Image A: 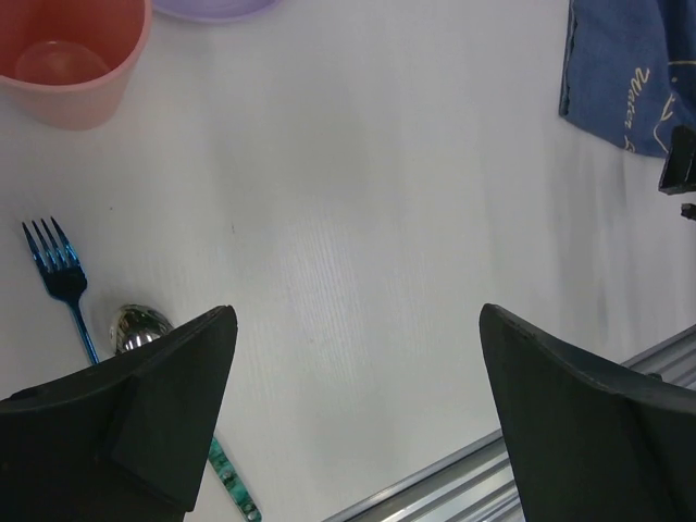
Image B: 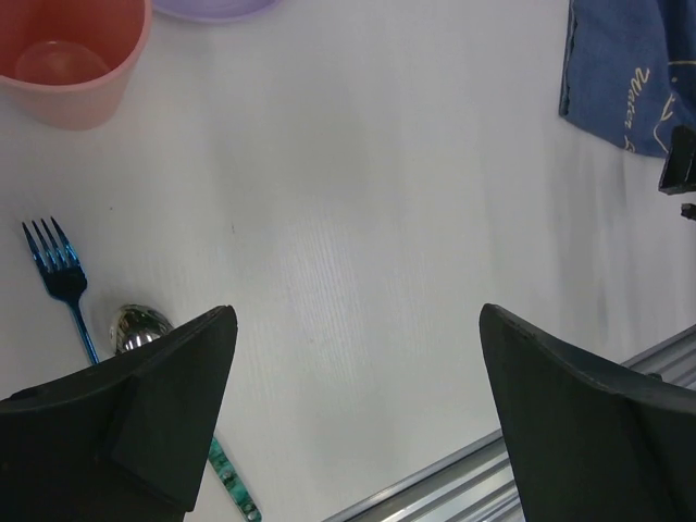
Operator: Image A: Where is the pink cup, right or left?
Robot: left
